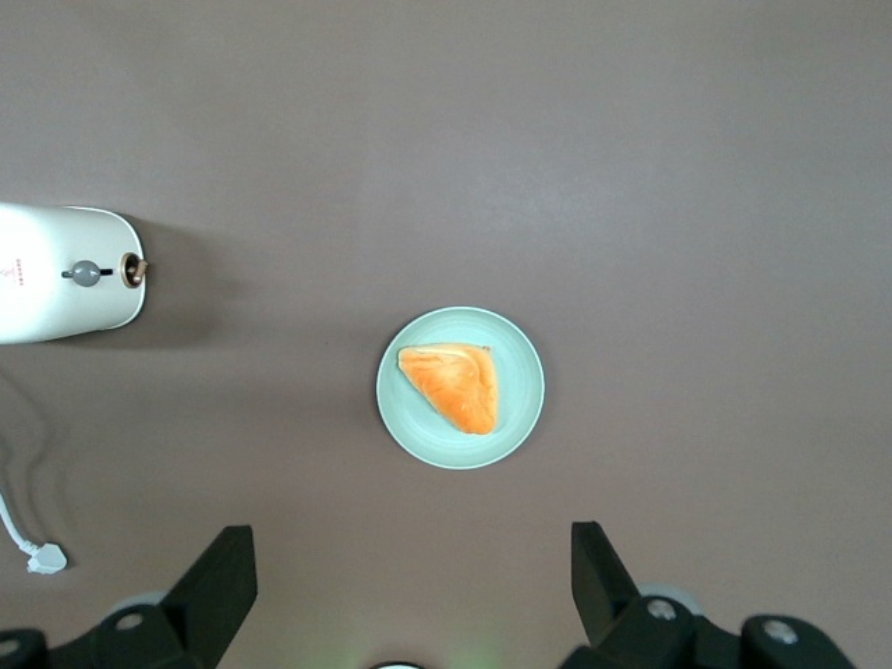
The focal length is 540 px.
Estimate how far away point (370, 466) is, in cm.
67.5
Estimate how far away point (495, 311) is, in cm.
64.9
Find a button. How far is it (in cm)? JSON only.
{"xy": [87, 272], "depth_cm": 48.8}
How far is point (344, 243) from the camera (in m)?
0.631
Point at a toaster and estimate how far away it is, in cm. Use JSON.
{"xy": [56, 300], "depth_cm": 48.3}
